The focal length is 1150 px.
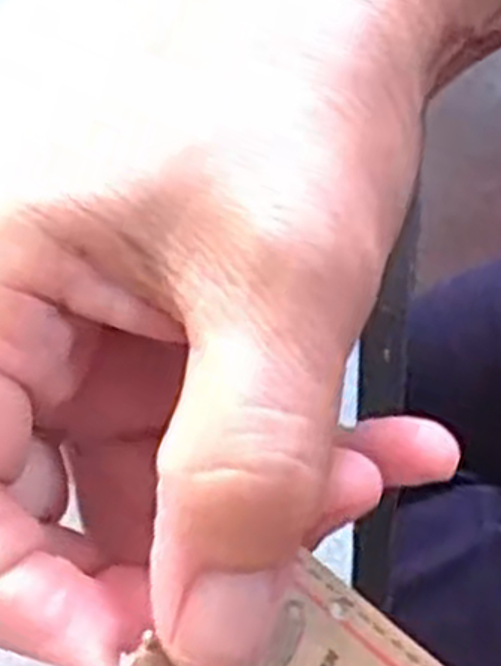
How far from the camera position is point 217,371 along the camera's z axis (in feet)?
0.543

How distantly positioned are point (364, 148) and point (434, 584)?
0.252 metres

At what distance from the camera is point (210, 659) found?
6.54 inches

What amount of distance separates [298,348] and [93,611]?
0.051 metres

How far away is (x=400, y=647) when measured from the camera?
7.59 inches

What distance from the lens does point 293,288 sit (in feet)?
0.546

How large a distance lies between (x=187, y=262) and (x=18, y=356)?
0.030 m

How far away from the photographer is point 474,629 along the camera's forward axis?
0.392 meters

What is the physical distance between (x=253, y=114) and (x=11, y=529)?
0.074 meters

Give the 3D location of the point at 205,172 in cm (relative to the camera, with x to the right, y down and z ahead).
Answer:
(-0.7, -2.4, 17.3)

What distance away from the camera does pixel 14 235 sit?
174 mm

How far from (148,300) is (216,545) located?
0.040 m

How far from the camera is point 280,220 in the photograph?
6.62 inches

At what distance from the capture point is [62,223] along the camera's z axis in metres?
0.173

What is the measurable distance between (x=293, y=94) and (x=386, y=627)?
3.45 inches

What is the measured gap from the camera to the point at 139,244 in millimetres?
174

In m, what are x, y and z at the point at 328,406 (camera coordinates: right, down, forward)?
(0.011, 0.010, 0.164)

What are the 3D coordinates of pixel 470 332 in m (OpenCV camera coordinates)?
(0.083, 0.000, 0.446)
